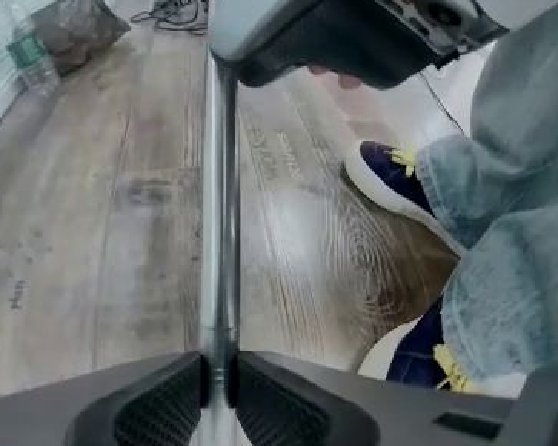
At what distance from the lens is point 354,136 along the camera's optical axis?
16.84 inches

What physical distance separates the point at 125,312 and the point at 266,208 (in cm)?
21.3

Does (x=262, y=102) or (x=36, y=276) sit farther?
(x=262, y=102)

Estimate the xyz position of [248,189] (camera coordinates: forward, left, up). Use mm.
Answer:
(313, 41, 45)

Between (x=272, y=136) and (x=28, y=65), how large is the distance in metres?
0.628

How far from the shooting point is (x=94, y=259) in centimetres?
21.8

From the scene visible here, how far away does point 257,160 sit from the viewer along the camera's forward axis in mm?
345

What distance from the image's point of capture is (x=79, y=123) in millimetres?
329

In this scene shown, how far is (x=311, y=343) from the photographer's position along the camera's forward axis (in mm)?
234

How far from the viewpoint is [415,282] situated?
11.87 inches

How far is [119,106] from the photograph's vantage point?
1.202ft

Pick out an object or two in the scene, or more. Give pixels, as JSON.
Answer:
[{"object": "metal handle", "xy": [219, 200]}, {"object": "bag", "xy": [80, 17]}]

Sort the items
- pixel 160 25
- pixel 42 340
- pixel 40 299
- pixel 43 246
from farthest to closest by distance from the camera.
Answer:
pixel 160 25, pixel 43 246, pixel 40 299, pixel 42 340

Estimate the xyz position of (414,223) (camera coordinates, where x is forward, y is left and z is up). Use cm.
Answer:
(35.2, -20.8, 0.1)

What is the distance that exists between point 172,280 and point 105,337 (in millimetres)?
99

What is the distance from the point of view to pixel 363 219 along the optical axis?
1.089ft

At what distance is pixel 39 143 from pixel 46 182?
5.23 inches

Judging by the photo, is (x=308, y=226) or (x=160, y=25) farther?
(x=160, y=25)
